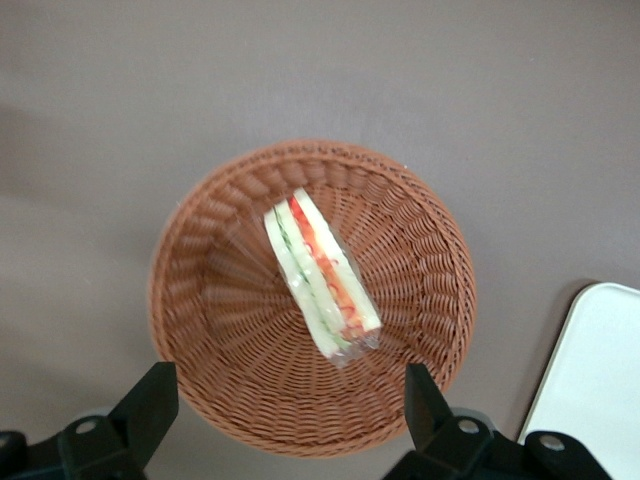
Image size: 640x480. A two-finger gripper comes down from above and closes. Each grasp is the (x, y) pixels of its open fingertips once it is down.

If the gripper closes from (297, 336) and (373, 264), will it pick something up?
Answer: Yes

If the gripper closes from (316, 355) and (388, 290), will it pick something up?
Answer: Yes

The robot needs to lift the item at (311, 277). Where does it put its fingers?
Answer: [[289, 322], [368, 260]]

